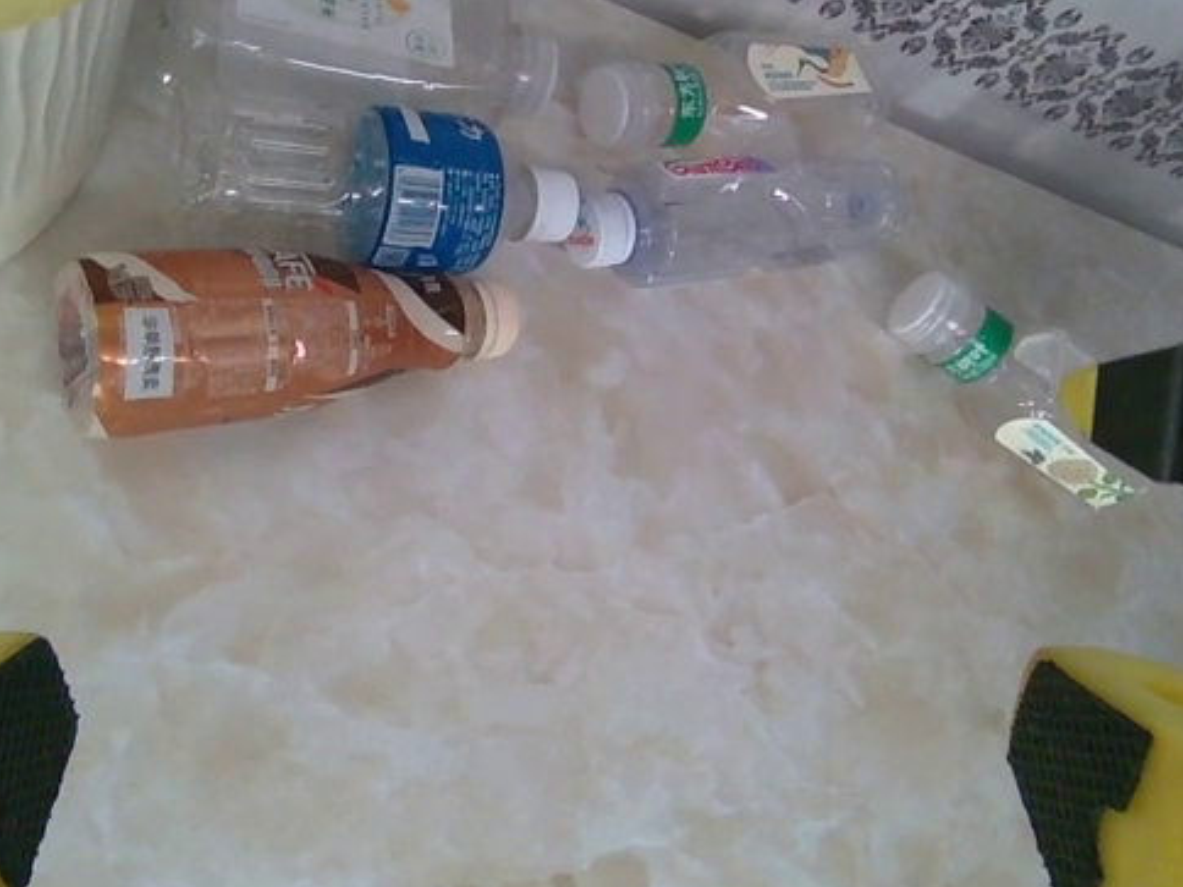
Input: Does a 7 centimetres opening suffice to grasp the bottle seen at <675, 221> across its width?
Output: yes
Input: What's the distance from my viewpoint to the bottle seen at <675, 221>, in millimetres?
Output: 412 millimetres
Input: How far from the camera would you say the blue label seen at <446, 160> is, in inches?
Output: 14.0 inches
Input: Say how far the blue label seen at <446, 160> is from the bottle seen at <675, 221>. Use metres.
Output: 0.110 metres
